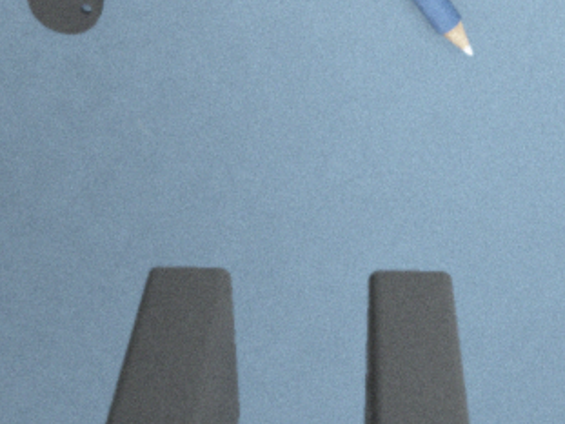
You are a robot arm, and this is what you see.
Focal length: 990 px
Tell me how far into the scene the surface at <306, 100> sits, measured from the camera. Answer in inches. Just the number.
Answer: 14.5
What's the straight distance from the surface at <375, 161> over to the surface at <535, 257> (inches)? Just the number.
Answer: 3.3
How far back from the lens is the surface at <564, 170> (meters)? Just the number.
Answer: 0.381
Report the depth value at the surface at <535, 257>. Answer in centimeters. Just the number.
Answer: 40.9
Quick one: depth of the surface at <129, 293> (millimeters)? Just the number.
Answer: 434
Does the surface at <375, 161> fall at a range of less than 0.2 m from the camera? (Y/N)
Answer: N.
